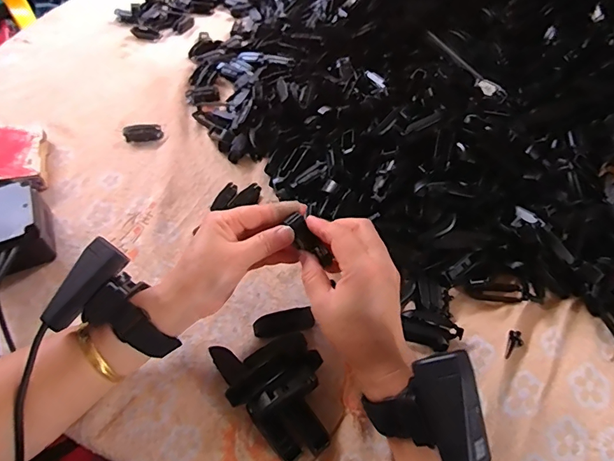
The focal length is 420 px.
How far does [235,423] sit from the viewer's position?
1.135ft

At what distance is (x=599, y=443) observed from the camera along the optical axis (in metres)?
0.345

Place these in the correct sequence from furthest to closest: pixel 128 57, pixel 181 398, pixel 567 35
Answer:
pixel 128 57 → pixel 567 35 → pixel 181 398

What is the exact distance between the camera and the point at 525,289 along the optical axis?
1.364ft

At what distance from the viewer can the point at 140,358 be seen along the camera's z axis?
341 mm

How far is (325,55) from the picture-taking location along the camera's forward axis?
64.0 centimetres

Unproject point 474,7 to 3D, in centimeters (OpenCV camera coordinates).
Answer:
(26.8, -35.5, 67.5)

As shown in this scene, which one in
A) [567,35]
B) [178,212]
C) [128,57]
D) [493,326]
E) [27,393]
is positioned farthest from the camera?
[128,57]

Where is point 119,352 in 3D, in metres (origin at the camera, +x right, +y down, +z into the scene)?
(-0.145, 0.094, 0.327)

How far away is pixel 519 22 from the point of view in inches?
25.78

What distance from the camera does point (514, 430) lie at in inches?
13.62

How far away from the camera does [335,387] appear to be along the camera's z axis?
0.362 metres

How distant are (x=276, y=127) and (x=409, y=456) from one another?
40.2 centimetres

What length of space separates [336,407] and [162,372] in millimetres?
156

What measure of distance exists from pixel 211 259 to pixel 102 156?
0.317 meters

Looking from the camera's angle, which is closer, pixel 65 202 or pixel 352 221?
pixel 352 221

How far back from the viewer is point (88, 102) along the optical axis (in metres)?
0.625

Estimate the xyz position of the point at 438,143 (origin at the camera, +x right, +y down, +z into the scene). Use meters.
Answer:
(0.141, -0.093, 0.453)

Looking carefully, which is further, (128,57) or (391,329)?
(128,57)

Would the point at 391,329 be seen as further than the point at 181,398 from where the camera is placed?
No

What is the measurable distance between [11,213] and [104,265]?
7.13 inches

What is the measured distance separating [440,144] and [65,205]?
1.422 ft

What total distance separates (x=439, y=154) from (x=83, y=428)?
0.415 meters
